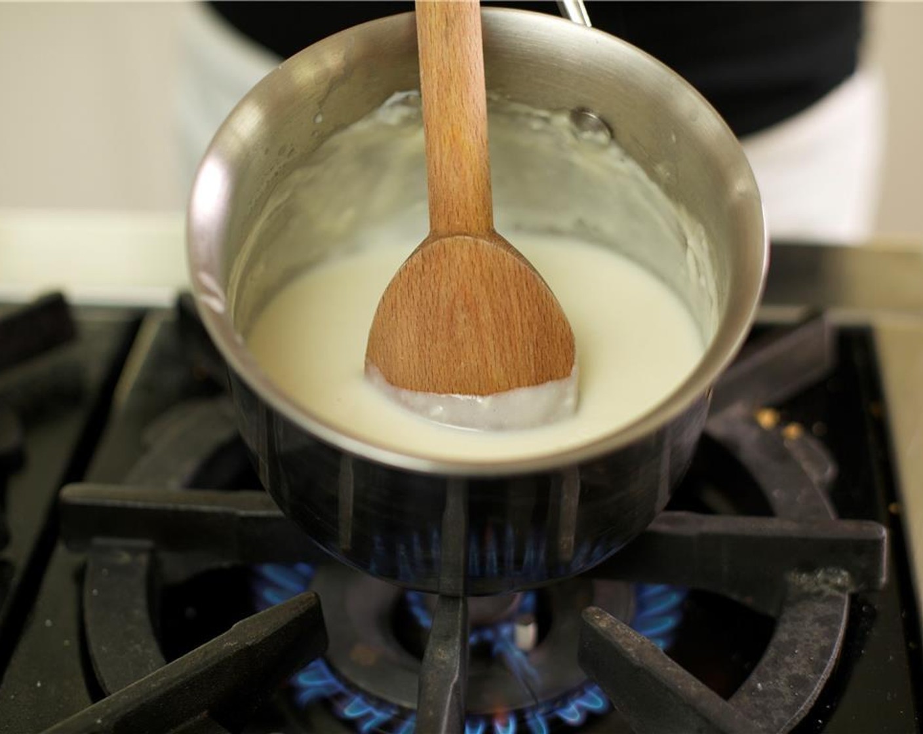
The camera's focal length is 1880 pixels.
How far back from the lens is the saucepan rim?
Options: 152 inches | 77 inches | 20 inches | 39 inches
20 inches
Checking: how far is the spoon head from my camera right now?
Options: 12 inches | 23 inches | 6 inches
23 inches
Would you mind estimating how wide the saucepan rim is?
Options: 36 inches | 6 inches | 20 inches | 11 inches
6 inches
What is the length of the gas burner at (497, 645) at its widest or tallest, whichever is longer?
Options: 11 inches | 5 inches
5 inches
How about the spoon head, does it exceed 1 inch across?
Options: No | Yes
Yes
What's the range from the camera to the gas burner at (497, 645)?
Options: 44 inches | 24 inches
24 inches
